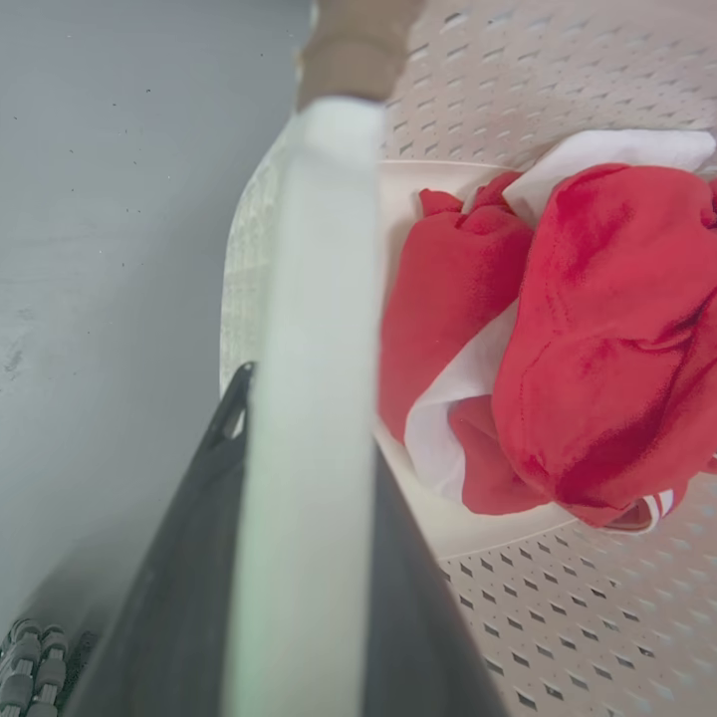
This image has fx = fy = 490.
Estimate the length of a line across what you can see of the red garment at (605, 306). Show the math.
True span ≈ 14.0 cm
Edge pixels: (581, 518), (622, 166)
Span in the image = √((622 - 581)² + (518 - 166)²) = 354 px
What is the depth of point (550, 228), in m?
0.18
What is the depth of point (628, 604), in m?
0.22
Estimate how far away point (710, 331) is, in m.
0.17
